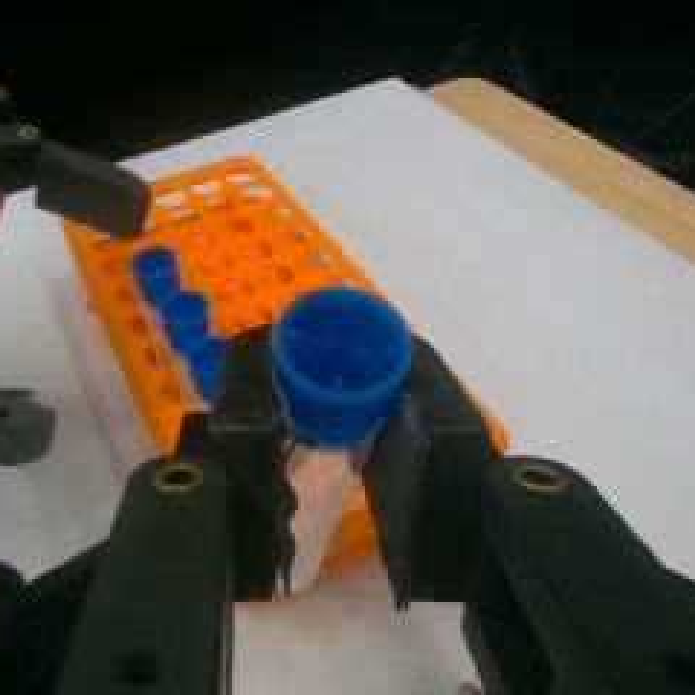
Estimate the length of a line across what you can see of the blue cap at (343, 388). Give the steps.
True size ~ 2.2 cm
Edge pixels: (343, 288), (343, 447)
Size in the image = 447 - 288 = 159 px
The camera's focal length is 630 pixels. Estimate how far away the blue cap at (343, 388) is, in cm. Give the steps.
Depth = focal length * true size / size in the image = 630 * 2.2 / 159 = 8.7 cm
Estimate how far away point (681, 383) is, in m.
0.319
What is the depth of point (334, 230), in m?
0.416
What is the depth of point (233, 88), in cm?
118.7
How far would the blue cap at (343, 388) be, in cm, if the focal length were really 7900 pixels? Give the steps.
Depth = focal length * true size / size in the image = 7900 * 2.2 / 159 = 109.3 cm
